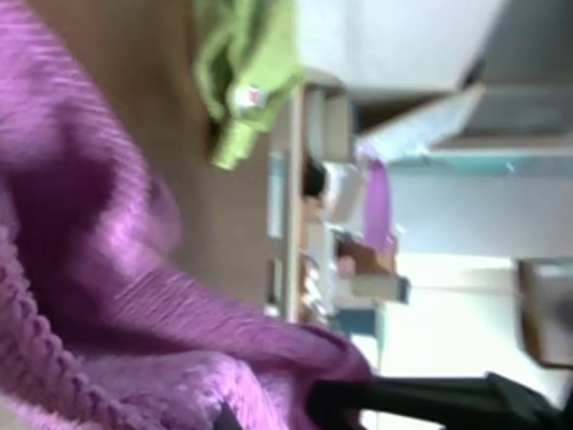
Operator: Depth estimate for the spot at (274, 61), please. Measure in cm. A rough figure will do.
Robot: Its depth is about 58 cm.
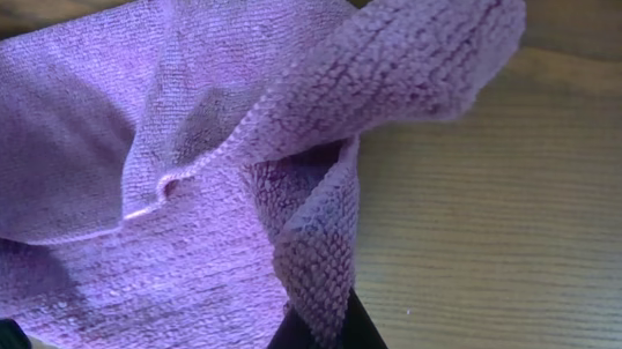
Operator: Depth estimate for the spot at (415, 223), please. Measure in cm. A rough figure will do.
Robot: Its depth is about 20 cm.
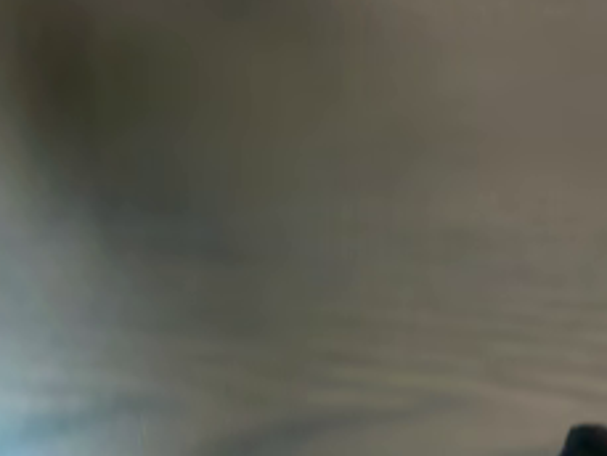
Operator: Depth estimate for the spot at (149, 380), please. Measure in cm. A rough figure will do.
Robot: Its depth is about 32 cm.
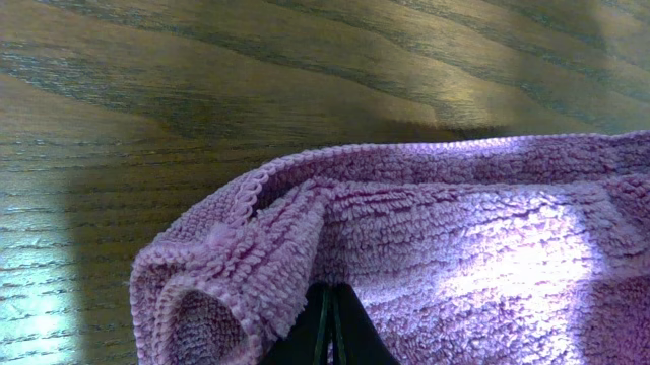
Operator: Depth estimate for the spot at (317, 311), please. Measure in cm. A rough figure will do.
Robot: Its depth is about 7 cm.
